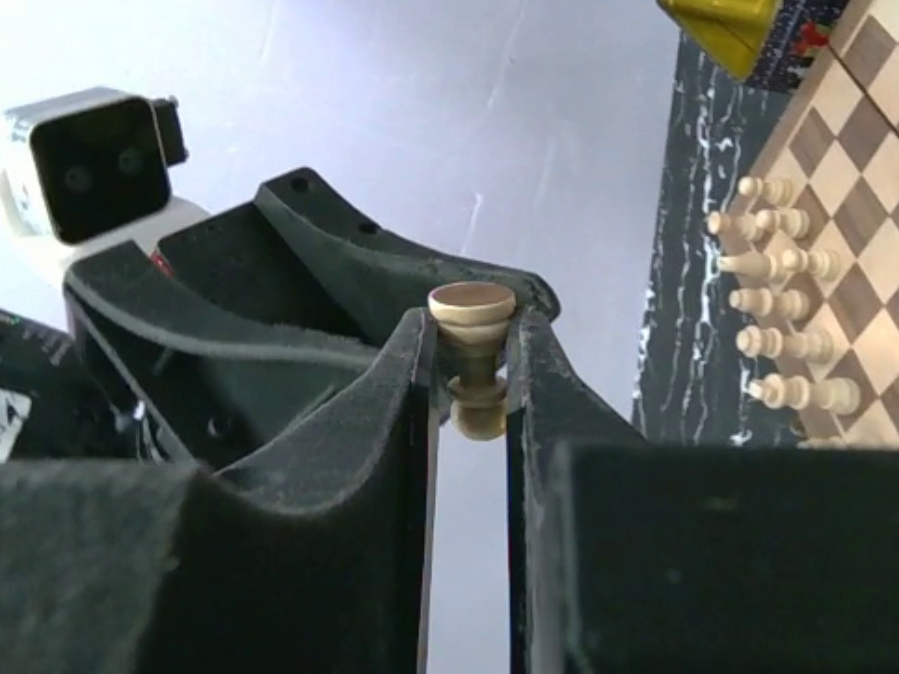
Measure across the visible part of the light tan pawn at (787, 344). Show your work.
Actual size ~ 5.1 cm
Endpoints: (736, 341), (832, 347)
Size in the image = sqrt((832 - 736)**2 + (347 - 341)**2) = 96 px
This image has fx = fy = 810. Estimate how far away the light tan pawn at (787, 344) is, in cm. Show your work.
Depth = focal length * actual size / size in the image = 810 * 5.1 / 96 = 43.0 cm
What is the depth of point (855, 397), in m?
0.386
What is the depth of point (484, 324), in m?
0.137
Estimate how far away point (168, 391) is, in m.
0.218
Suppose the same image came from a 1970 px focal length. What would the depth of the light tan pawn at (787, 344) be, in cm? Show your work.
Depth = focal length * actual size / size in the image = 1970 * 5.1 / 96 = 104.7 cm
